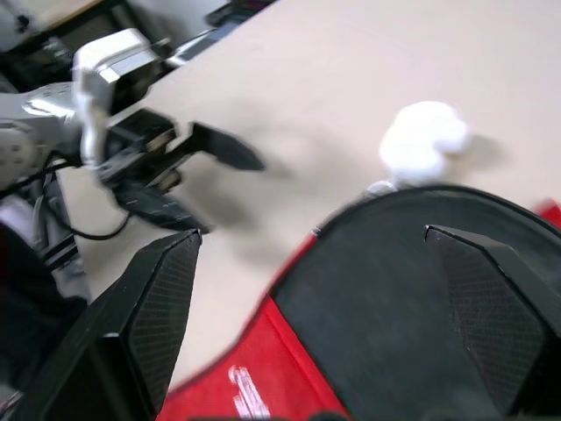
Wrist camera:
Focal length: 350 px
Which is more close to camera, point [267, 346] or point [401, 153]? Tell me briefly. Closer: point [267, 346]
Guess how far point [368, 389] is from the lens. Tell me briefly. 17.9 cm from the camera.
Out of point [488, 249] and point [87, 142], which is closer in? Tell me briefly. Point [488, 249] is nearer the lens.
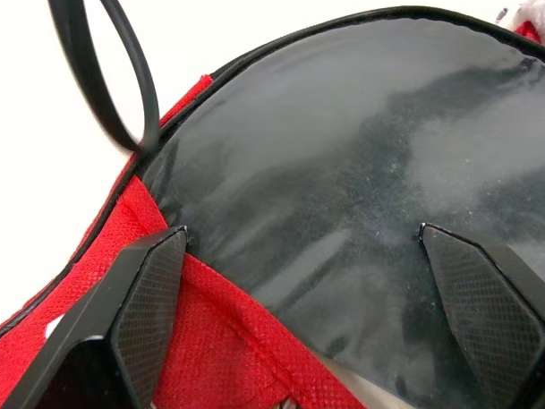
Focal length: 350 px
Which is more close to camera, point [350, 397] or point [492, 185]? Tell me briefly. Closer: point [350, 397]
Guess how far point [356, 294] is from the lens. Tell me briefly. 9.6 cm from the camera.
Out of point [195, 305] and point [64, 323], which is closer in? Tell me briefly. Point [64, 323] is nearer the lens.
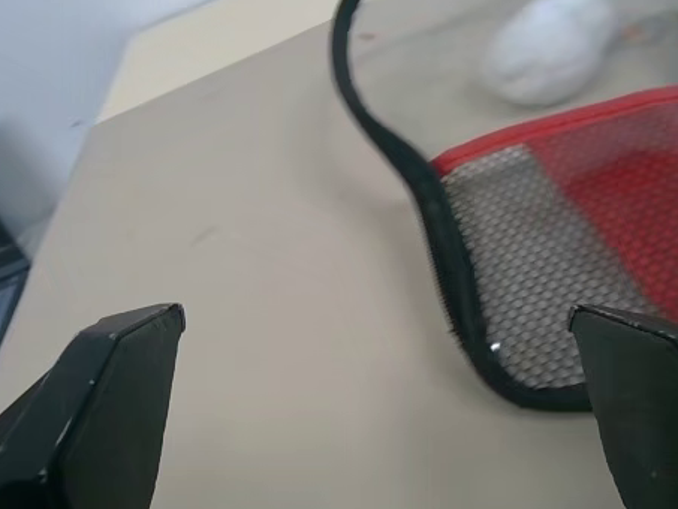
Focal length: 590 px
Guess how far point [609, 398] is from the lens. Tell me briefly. 9.1 cm from the camera.
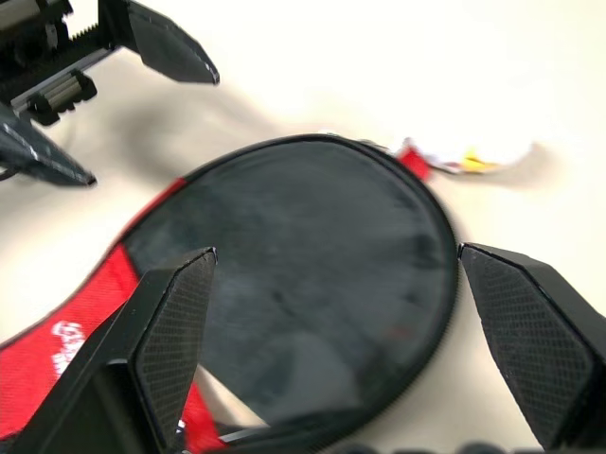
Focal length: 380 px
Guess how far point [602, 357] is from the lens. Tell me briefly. 5.7 cm from the camera.
